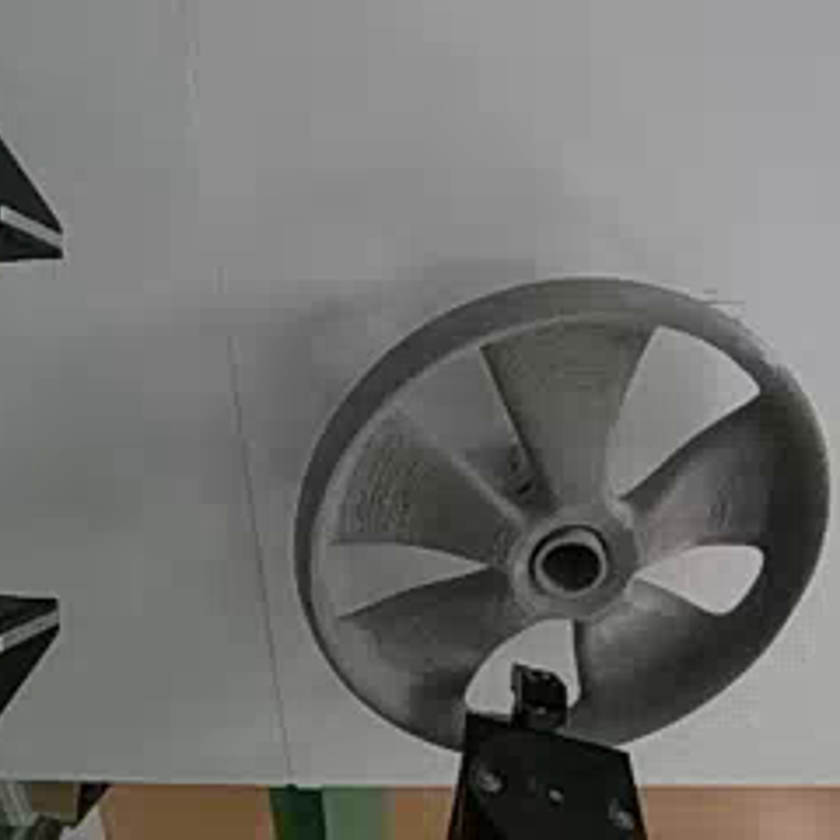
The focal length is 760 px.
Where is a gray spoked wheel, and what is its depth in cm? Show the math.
Position in the image: (568, 393)
Edges: (297, 524), (828, 502)
Span in pixels = √((828 - 297)² + (524 - 502)²) = 531 px
Real span ≈ 27.7 cm
Depth = focal length × real span / span in pixels = 760 × 27.7 / 531 = 39.6 cm
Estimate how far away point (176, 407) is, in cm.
49.7
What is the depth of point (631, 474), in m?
0.500
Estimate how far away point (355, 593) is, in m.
0.547
